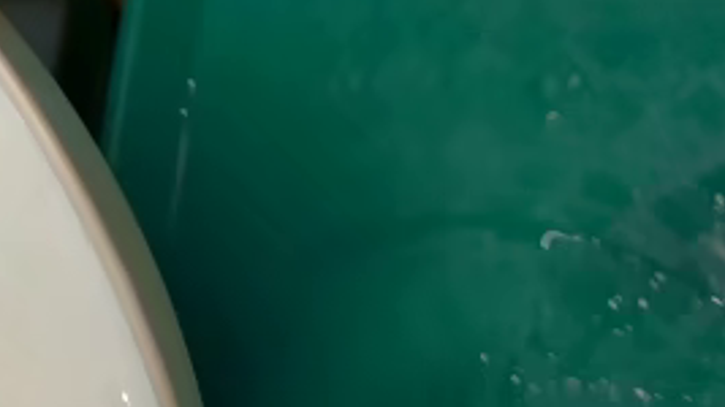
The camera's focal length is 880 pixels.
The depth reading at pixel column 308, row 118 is 8.5 inches.
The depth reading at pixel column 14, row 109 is 3.8 inches.
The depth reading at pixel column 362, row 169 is 8.2 inches.
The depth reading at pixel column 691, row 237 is 7.3 inches.
